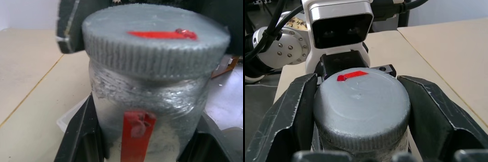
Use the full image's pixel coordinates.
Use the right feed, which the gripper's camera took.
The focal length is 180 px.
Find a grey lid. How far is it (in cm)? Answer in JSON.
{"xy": [361, 103], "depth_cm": 8.1}
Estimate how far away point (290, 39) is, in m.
0.212
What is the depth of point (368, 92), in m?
0.087
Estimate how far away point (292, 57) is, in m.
0.229
